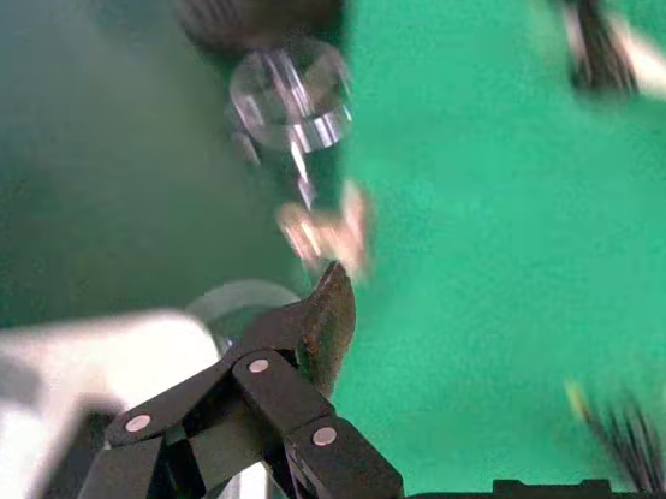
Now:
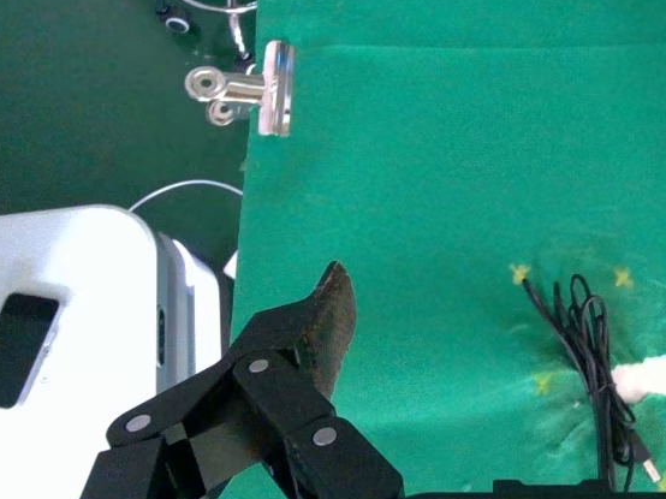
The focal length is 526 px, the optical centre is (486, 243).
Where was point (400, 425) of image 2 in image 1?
hidden
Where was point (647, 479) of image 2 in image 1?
out of view
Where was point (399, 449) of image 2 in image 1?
out of view
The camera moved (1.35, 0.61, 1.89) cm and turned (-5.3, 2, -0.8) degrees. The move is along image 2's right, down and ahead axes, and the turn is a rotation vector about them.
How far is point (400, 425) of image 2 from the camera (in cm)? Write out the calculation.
Same point in image 1: hidden, so can't triangulate
Estimated depth ≈ 31.1 cm
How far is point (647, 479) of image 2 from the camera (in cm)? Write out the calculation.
Same point in image 1: out of view, so can't triangulate
Estimated depth ≈ 31.3 cm
